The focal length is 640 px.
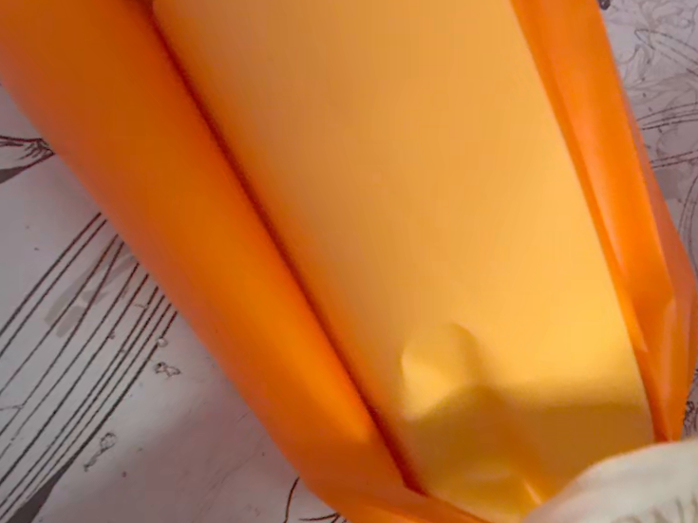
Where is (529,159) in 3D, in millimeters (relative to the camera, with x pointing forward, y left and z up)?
(100, -29, 15)

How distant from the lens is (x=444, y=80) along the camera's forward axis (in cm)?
10.2

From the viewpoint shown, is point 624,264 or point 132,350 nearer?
point 624,264

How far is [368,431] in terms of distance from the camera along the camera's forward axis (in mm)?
124

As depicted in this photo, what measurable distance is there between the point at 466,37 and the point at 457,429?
0.063 m

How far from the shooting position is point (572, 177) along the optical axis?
0.099 metres

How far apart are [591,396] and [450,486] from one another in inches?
1.24

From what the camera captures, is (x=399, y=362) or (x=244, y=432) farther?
(x=244, y=432)

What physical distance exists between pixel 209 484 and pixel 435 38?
123mm

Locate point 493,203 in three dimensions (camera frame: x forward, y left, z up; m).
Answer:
(0.102, -0.024, 0.009)

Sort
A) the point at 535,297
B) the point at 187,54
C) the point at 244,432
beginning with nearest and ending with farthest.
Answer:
the point at 535,297, the point at 187,54, the point at 244,432

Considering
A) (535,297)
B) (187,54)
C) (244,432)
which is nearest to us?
(535,297)

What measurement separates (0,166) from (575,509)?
187 millimetres

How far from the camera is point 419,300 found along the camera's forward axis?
0.108 metres

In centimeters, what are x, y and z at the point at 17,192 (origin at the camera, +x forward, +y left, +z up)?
(20.5, 8.7, 1.8)

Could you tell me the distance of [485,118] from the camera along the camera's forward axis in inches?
3.96

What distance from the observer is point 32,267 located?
0.197 m

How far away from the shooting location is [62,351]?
0.620ft

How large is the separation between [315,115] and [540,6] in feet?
0.137

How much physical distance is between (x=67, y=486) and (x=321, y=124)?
0.379 ft

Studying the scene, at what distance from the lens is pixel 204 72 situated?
125 millimetres

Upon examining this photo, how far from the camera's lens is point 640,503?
0.078 metres
